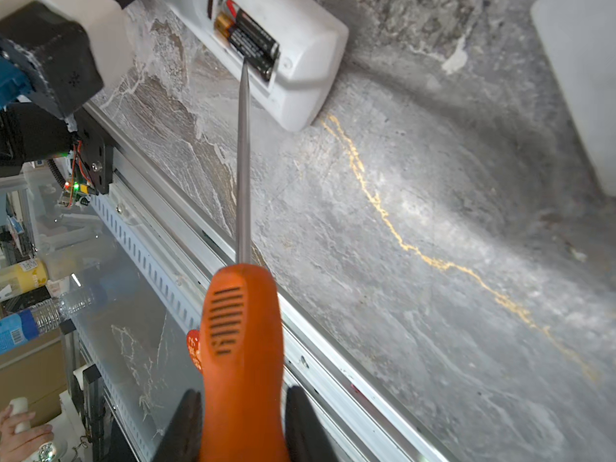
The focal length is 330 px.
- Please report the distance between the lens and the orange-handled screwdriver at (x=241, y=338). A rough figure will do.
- about 8 cm
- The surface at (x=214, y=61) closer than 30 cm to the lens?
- yes
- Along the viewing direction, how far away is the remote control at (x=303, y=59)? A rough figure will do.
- about 14 cm
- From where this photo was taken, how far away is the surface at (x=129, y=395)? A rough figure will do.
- about 49 cm
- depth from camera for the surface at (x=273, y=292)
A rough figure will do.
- about 9 cm
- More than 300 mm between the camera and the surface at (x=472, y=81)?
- no
